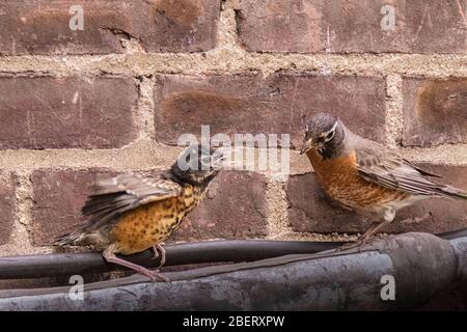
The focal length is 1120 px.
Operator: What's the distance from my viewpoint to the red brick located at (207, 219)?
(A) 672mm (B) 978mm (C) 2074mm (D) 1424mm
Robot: (B) 978mm
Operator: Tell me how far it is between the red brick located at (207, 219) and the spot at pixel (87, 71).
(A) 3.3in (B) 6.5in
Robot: (B) 6.5in
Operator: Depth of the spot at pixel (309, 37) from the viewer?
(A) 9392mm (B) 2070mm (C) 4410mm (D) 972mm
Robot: (D) 972mm
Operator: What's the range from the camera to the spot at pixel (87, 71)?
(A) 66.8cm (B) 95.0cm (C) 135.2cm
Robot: (B) 95.0cm
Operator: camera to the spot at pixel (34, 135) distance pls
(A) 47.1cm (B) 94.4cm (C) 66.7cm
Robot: (B) 94.4cm
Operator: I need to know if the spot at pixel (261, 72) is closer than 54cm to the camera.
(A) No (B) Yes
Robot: (A) No
